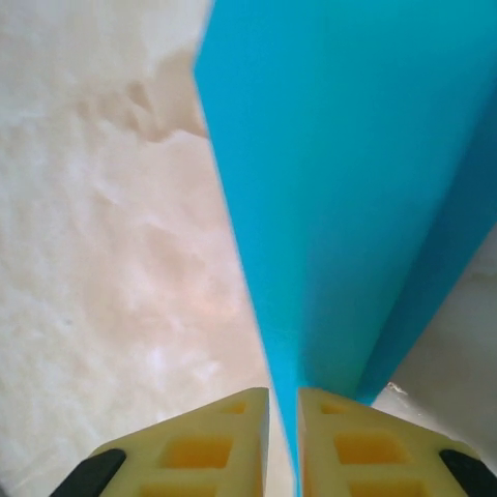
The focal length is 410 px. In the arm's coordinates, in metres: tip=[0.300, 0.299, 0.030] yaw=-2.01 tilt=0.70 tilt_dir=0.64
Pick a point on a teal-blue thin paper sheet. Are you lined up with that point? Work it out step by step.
Teal-blue thin paper sheet: pixel (364, 186)
Spot straight below the gripper: (327, 376)
Gap right in the image ≈ 0.010 m
Gap up in the image ≈ 0.050 m
Image right, in the arm's axes = (cos(yaw), sin(yaw)) = (cos(-2.01), sin(-2.01)) = (-0.425, -0.905)
Image up, in the arm's axes = (-sin(yaw), cos(yaw)) = (0.905, -0.425)
Move = gap right × image right + gap up × image up = 0.010 × (-0.425, -0.905) + 0.050 × (0.905, -0.425) = (0.041, -0.030) m
Goal = tip + move = (0.300, 0.299) + (0.041, -0.030) = (0.341, 0.269) m
Distance to move = √(0.041² + (-0.030)²) = 0.051 m
Lined up (within 0.02 m)? 0.051 ≥ 0.02, so no
